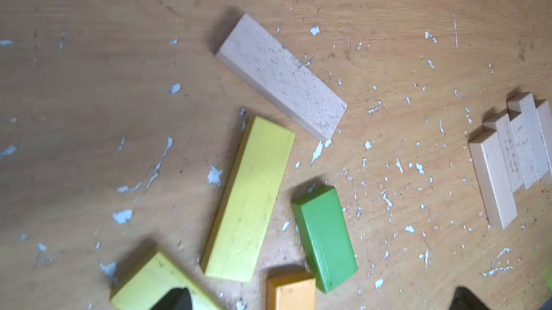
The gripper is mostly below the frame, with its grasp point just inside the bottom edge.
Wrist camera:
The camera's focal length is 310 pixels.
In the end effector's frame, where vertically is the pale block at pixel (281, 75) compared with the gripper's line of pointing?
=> Up: 2.7 cm.
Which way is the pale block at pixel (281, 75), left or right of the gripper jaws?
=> Left.
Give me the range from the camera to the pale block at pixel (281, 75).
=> ~19.7 cm.
